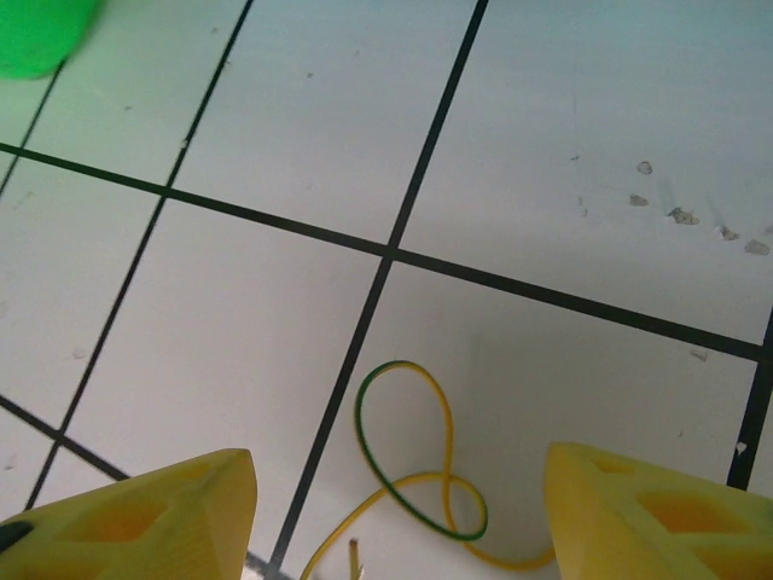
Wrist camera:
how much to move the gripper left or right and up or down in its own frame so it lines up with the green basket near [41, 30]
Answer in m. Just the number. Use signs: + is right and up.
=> [-0.153, 0.083]
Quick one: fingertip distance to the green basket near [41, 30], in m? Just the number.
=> 0.242
